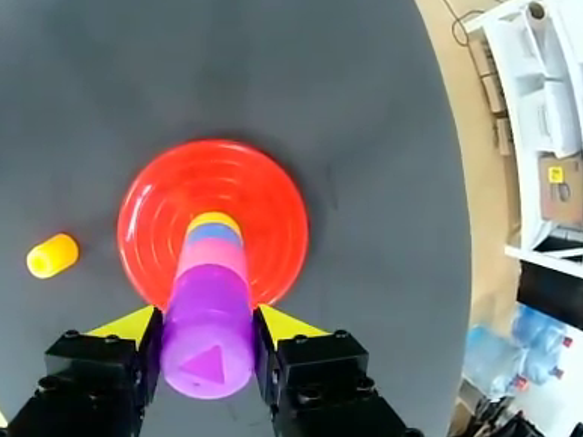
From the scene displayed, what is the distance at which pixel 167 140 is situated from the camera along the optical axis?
260mm

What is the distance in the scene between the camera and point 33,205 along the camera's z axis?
0.234 meters

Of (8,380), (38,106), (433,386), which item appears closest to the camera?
(38,106)

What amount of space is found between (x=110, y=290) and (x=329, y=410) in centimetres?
26.9

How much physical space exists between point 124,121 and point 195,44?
9.8 cm

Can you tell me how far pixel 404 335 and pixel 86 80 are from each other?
1.451 feet

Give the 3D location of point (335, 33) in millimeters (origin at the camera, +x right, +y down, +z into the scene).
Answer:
(53, -183, 283)

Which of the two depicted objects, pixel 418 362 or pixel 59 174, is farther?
pixel 418 362

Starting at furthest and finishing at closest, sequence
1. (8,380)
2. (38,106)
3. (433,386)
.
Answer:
1. (433,386)
2. (8,380)
3. (38,106)

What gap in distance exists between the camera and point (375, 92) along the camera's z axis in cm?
30.2

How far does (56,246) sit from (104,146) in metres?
0.102

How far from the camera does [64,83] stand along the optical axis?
22.5 cm

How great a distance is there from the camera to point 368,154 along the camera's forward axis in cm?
30.9

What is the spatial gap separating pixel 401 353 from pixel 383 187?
20.6cm

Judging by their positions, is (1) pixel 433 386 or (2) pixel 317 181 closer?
(2) pixel 317 181

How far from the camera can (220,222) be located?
22.9 cm

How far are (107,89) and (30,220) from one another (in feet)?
0.501

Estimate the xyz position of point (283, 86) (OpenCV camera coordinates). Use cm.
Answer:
(-0.3, -12.1, 27.9)

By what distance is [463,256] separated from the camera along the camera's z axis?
0.361 meters

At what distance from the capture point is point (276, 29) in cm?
26.8

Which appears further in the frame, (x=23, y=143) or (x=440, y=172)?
(x=440, y=172)

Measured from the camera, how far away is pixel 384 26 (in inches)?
11.59

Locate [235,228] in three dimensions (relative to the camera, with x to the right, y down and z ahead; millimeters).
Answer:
(-42, 8, 240)
